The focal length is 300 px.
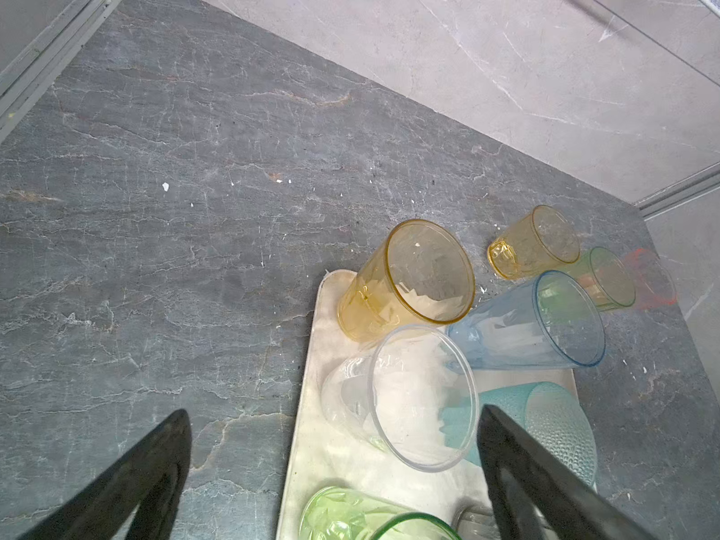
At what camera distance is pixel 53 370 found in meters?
0.230

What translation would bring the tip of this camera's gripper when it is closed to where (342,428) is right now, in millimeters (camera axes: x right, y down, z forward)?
(-10, 92, 192)

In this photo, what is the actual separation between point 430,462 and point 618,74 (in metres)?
0.678

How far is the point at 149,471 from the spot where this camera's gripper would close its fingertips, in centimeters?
5.1

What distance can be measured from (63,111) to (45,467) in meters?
0.327

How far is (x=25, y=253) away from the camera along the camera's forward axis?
0.810ft

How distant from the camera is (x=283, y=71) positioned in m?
0.457

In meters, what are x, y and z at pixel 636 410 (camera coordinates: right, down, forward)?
(0.415, 0.198, 0.501)

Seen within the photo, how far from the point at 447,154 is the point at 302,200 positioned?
297 mm

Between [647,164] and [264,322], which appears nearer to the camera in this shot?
[264,322]

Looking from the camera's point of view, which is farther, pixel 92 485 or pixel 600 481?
pixel 600 481

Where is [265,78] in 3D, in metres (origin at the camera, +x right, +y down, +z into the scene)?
(-0.144, -0.271, 0.437)

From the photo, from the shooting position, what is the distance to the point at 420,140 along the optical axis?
0.528m

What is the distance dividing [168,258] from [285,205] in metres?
0.144

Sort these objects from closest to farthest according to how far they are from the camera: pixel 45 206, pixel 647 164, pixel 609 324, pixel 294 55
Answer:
pixel 45 206 < pixel 294 55 < pixel 609 324 < pixel 647 164

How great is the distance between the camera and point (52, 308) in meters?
0.243

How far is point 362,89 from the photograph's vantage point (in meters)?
0.515

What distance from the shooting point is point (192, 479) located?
0.246 meters

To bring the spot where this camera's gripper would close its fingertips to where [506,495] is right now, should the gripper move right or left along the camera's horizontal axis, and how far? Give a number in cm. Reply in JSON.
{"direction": "right", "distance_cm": 4.6}

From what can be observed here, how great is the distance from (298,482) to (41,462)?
0.645ft

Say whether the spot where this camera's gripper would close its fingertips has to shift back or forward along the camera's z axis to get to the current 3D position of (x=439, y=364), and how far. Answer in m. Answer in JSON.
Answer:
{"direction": "forward", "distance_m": 0.144}

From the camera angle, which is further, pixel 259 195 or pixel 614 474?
pixel 614 474

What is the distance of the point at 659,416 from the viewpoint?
0.517m

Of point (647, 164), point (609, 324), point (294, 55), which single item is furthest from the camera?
point (647, 164)

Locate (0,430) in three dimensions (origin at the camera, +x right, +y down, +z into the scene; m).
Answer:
(-0.267, 0.111, 0.207)

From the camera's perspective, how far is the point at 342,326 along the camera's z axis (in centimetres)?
33.8

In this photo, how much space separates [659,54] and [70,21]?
0.882m
